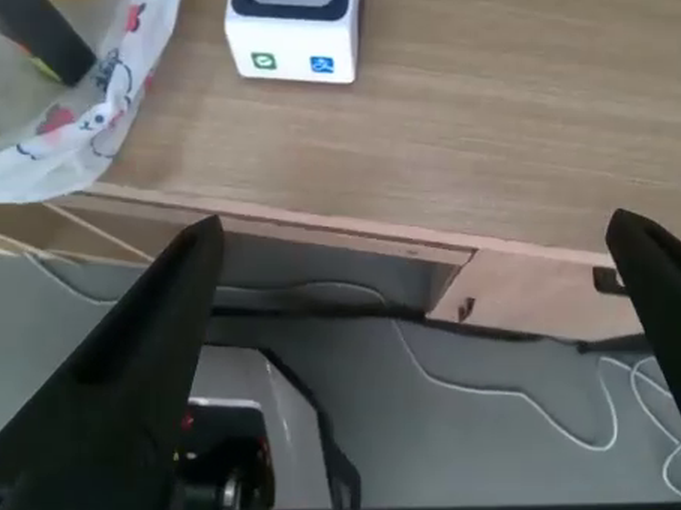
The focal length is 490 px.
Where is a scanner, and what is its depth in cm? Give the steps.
Location: (296, 30)
Opposite edges: (225, 35), (357, 35)
Apparent size = 357 - 225 = 132 px
True size ≈ 9.8 cm
Depth = focal length * true size / apparent size = 490 * 9.8 / 132 = 36.4 cm
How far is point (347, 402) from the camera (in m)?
1.042
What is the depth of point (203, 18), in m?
0.418
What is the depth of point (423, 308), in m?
1.069
